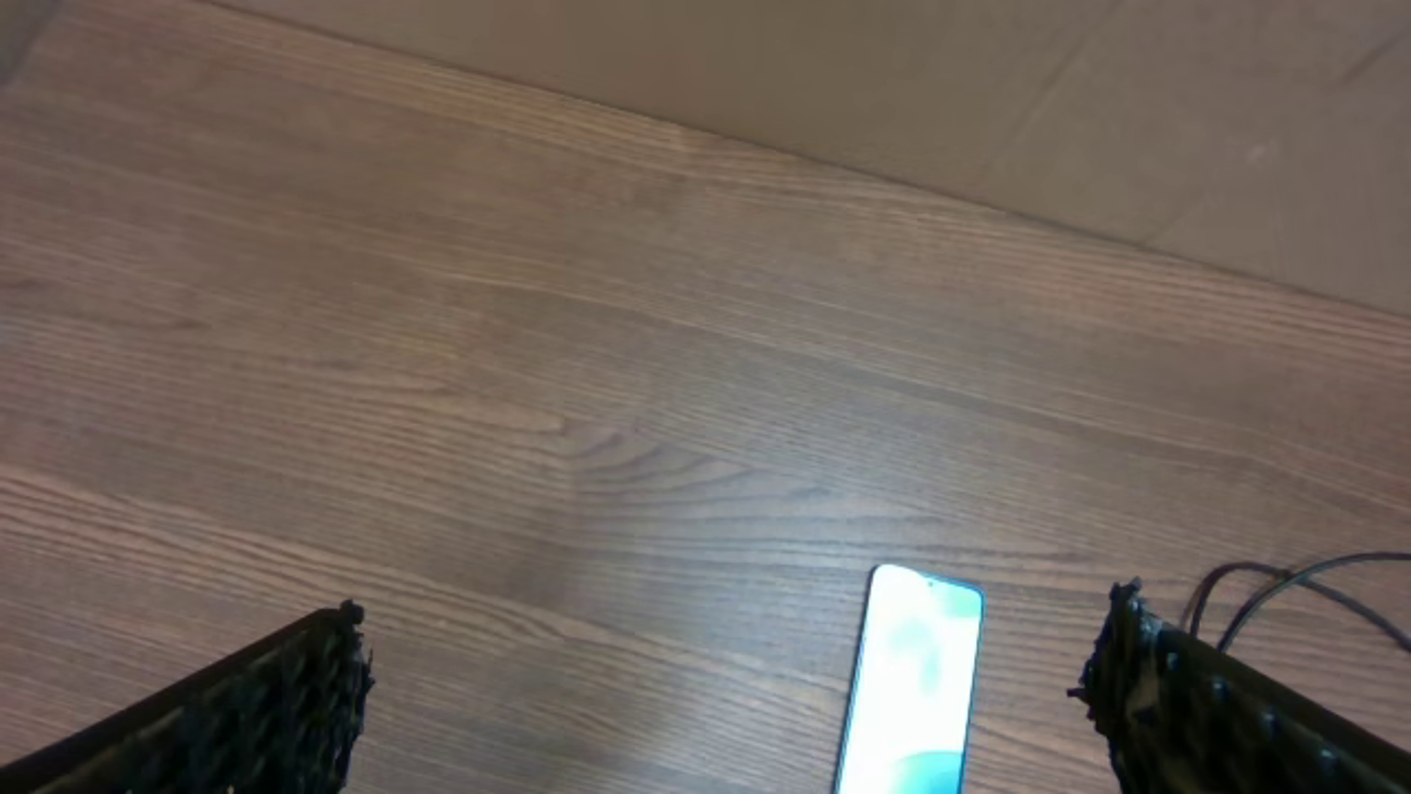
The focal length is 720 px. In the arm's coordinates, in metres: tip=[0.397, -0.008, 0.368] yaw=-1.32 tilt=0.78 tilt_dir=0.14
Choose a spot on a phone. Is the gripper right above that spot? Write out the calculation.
Phone: at (918, 651)
Going straight down, the gripper lands at: (636, 636)
Gap right in the image ≈ 0.179 m
Gap up in the image ≈ -0.009 m
Image right, in the arm's axes = (cos(yaw), sin(yaw)) = (cos(-1.32), sin(-1.32)) = (0.248, -0.969)
Image up, in the arm's axes = (-sin(yaw), cos(yaw)) = (0.969, 0.248)
Move = gap right × image right + gap up × image up = 0.179 × (0.248, -0.969) + (-0.009) × (0.969, 0.248) = (0.036, -0.176) m
Goal = tip + move = (0.397, -0.008) + (0.036, -0.176) = (0.433, -0.184) m
Distance to move = √(0.036² + (-0.176)²) = 0.180 m
Lined up (within 0.02 m)? 0.180 ≥ 0.02, so no
